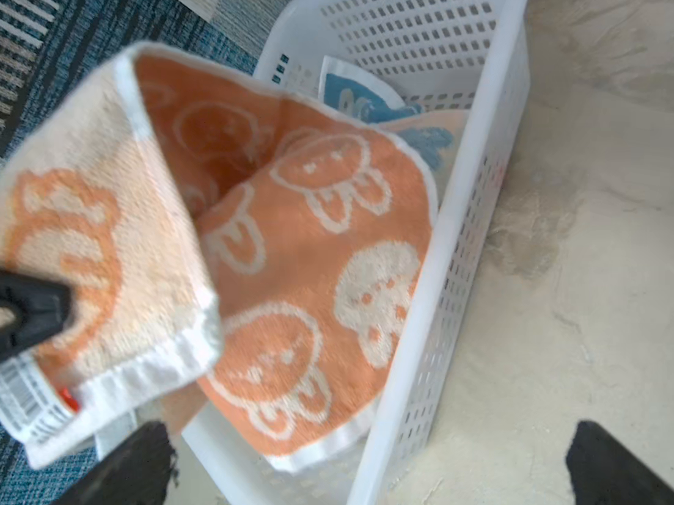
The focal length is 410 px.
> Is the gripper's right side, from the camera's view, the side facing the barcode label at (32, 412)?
no
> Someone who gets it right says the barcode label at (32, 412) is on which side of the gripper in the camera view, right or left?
left
